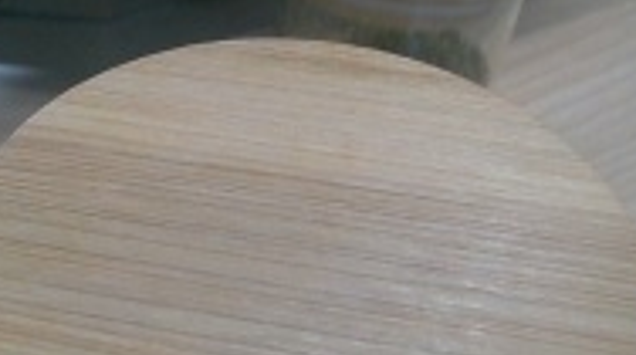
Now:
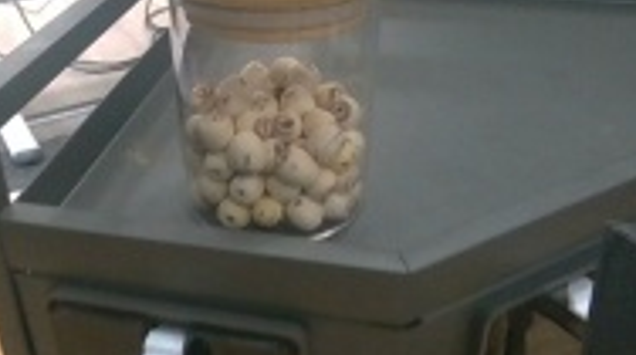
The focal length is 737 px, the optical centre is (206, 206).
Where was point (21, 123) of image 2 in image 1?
out of view
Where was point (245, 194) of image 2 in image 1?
out of view
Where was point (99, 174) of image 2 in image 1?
out of view
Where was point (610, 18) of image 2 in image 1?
out of view
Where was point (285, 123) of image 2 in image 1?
out of view
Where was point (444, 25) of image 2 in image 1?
out of view
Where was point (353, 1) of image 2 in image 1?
out of view
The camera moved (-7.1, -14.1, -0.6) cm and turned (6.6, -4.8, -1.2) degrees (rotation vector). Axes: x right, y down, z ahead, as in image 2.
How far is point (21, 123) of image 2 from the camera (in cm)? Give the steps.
In image 1: out of view, so can't triangulate
Depth ≈ 178.7 cm
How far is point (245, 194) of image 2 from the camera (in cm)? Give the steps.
In image 1: out of view, so can't triangulate
Depth ≈ 23.0 cm
